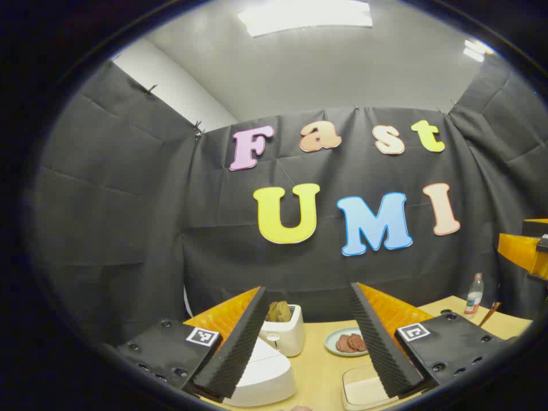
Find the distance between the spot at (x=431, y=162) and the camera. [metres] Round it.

0.66 m.

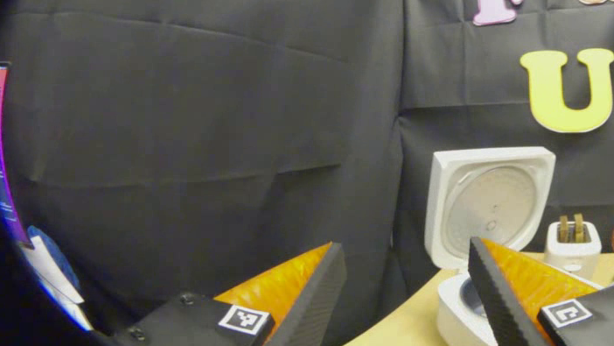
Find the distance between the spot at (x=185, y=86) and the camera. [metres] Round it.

0.64 m.

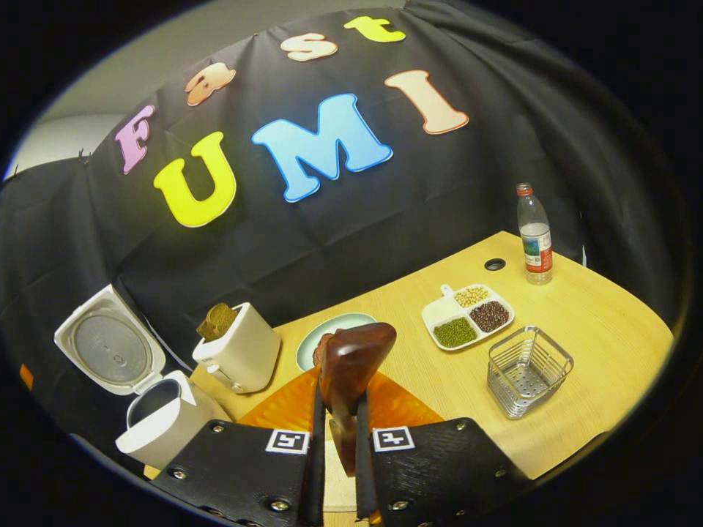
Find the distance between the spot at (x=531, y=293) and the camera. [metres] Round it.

0.35 m.

